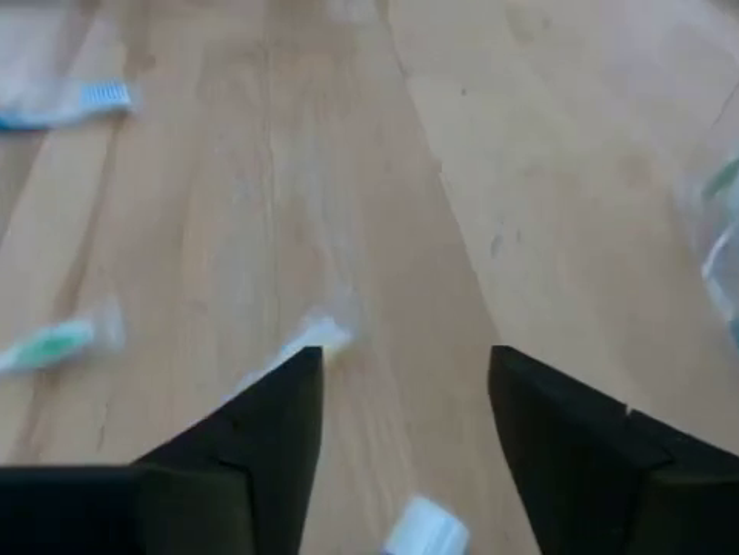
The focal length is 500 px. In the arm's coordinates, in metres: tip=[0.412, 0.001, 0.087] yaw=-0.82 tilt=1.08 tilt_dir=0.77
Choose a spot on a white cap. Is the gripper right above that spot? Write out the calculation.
White cap: at (428, 532)
Where the gripper would land: (397, 498)
Error right in the image ≈ 0.010 m
Error up in the image ≈ -0.012 m
Image right, in the arm's axes = (cos(yaw), sin(yaw)) = (cos(-0.82), sin(-0.82)) = (0.682, -0.731)
Image up, in the arm's axes = (-sin(yaw), cos(yaw)) = (0.731, 0.682)
Move = error right * image right + error up * image up = 0.010 * (0.682, -0.731) + (-0.012) * (0.731, 0.682) = (-0.002, -0.015) m
Goal = tip + move = (0.412, 0.001) + (-0.002, -0.015) = (0.410, -0.014) m
Length of the move = sqrt((-0.002)^2 + (-0.015)^2) = 0.015 m
Lined up (within 0.02 m)? 0.015 < 0.02, so yes
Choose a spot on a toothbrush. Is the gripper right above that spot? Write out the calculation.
Toothbrush: at (100, 99)
Where the gripper would land: (397, 498)
Error right in the image ≈ -0.179 m
Error up in the image ≈ 0.239 m
Image right, in the arm's axes = (cos(yaw), sin(yaw)) = (cos(-0.82), sin(-0.82)) = (0.682, -0.731)
Image up, in the arm's axes = (-sin(yaw), cos(yaw)) = (0.731, 0.682)
Move = error right * image right + error up * image up = -0.179 * (0.682, -0.731) + 0.239 * (0.731, 0.682) = (0.053, 0.294) m
Goal = tip + move = (0.412, 0.001) + (0.053, 0.294) = (0.465, 0.295) m
Length of the move = sqrt(0.053^2 + 0.294^2) = 0.299 m
Lined up (within 0.02 m)? 0.299 >= 0.02, so no
